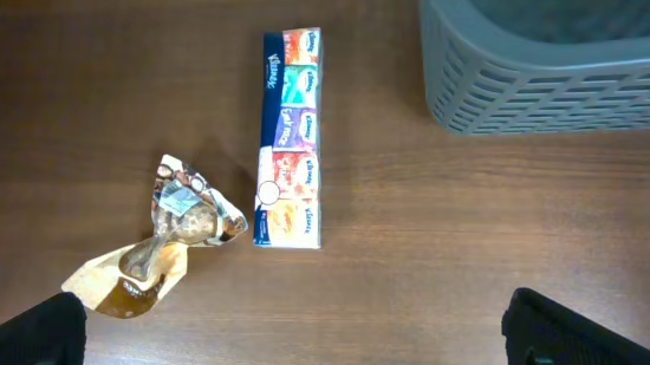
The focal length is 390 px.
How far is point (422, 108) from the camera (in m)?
0.499
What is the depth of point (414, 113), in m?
0.498
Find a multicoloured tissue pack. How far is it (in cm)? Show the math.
Position in the image: (286, 201)
Opposite edges: (286, 247), (290, 31)
Size in pixels = sqrt((290 - 286)^2 + (247 - 31)^2) = 216 px
Actual size: about 26.3 cm
Depth = focal length * actual size / size in pixels = 390 * 26.3 / 216 = 47.5 cm
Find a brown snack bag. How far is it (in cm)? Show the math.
Position in the image: (121, 281)
Opposite edges: (108, 315), (210, 186)
Size in pixels = sqrt((210 - 108)^2 + (315 - 186)^2) = 164 px
Actual size: about 18.4 cm
Depth = focal length * actual size / size in pixels = 390 * 18.4 / 164 = 43.8 cm
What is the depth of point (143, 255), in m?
0.468
